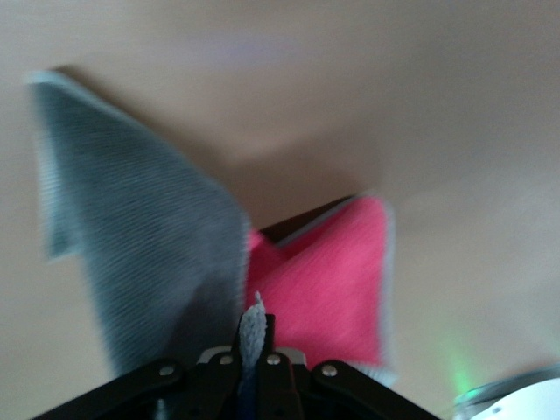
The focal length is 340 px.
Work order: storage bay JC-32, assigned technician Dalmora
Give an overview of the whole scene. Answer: Grey-blue and bright pink fabric is bunched up at a black gripper at the bottom of the view. Behind it is a plain, pale beige surface with soft shadows. A white object with a curved edge and a patch of green light are at the lower right.
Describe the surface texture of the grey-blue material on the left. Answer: It has a finely ribbed, woven-looking texture.
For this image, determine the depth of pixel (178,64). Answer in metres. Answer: 0.162 m
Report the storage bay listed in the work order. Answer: The storage bay listed is JC-32.
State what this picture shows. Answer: A slightly blurry close-up shows grey-blue and pink fabric at a black gripper, against a plain beige background.
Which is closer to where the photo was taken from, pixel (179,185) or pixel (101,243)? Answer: pixel (101,243)
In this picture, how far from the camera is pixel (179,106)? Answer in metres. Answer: 0.174 m
